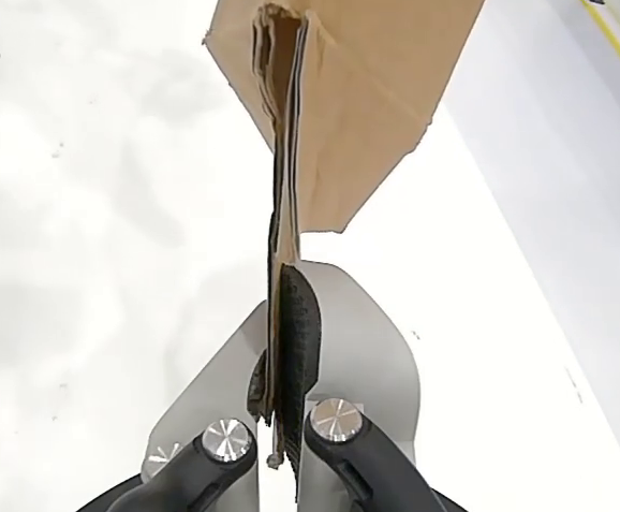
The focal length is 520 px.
Operator: Which sits further from the lens, the point at x=69, y=18 or the point at x=282, y=313?
Robot: point at x=69, y=18
Operator: whether the point at x=237, y=145 is farther from the viewer than the point at x=72, y=472
Robot: Yes
Operator: How far into the scene is the point at x=198, y=104, counting from the camera, in inches? Number only.
Robot: 15.0
Operator: Estimate, in the real 3D scene, the distance from the point at x=282, y=313 to the point at x=69, y=18. (in inches) Number only.
Robot: 14.1
Operator: How far into the scene is the point at x=364, y=245, counting from the camera, in inches? Number only.
Robot: 14.9
Operator: How far does the camera sit from the point at x=523, y=346, in inches? Number only.
Robot: 15.7
